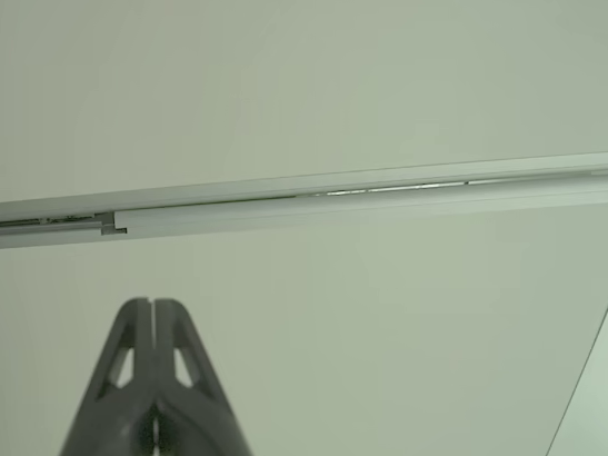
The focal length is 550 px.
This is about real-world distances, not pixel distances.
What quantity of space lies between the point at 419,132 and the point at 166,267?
383 mm

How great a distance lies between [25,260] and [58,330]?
0.124m

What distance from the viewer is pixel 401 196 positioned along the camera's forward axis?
0.818 m

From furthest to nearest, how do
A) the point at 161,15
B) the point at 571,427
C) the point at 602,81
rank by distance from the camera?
the point at 571,427
the point at 602,81
the point at 161,15

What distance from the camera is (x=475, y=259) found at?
0.895 meters

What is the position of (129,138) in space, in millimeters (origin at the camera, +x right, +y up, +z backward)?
(-218, 116, -669)

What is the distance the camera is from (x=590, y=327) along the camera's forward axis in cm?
102.5

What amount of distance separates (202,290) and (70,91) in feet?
1.080

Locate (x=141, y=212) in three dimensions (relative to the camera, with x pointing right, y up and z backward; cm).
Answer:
(-21.7, 2.3, -71.4)

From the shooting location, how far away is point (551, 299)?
38.24 inches

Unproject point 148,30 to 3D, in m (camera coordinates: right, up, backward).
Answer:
(-0.179, 0.231, -0.626)

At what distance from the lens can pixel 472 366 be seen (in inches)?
39.02

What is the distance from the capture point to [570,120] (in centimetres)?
84.7

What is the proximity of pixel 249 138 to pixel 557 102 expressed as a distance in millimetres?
414

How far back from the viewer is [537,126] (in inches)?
32.93

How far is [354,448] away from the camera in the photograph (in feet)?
3.310

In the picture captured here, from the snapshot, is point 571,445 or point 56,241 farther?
point 571,445

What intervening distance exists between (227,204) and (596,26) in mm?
510

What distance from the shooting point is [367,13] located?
0.700 meters

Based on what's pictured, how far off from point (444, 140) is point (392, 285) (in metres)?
0.219

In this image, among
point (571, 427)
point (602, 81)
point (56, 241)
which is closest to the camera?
point (56, 241)

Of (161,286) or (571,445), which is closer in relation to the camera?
(161,286)

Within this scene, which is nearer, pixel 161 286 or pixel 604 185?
pixel 161 286
